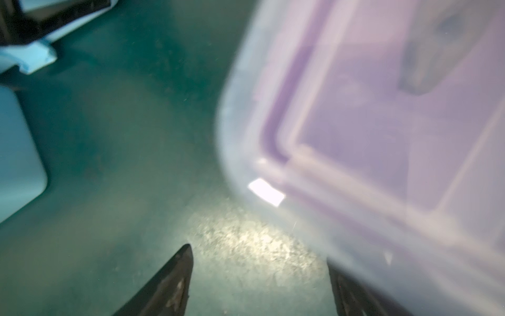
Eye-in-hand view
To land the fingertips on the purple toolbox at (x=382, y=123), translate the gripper 4.0 inches right, 1.9 inches up and 2.9 inches forward.
